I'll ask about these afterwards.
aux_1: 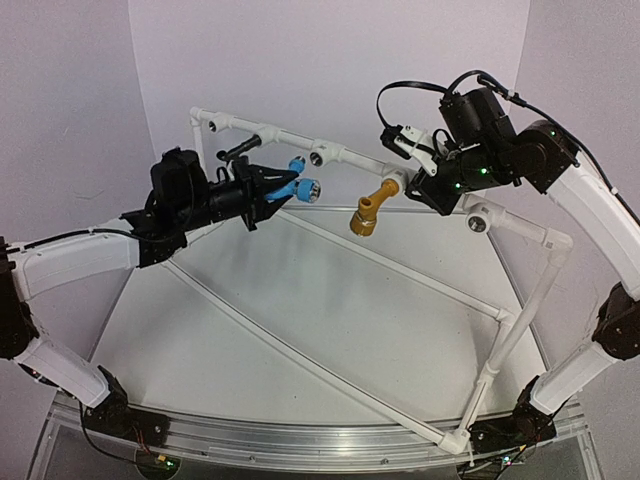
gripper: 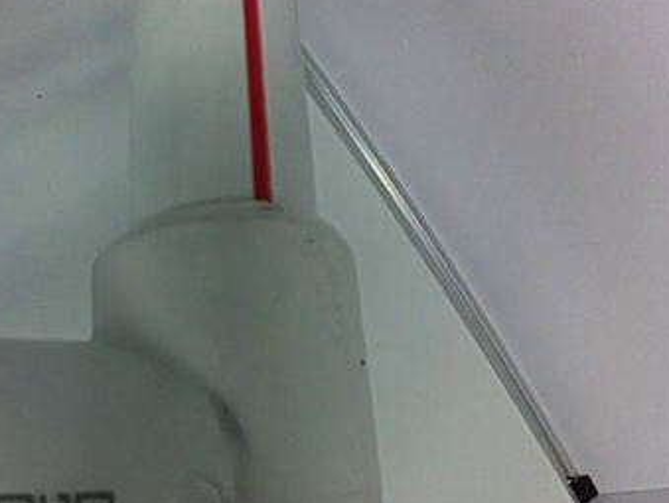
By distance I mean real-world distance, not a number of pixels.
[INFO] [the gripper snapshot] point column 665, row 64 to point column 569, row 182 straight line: 0.144 m
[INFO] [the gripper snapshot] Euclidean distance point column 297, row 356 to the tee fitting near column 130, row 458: 0.021 m
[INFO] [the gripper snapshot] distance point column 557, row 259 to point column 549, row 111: 0.144 m
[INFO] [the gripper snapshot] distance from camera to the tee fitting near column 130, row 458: 0.054 m
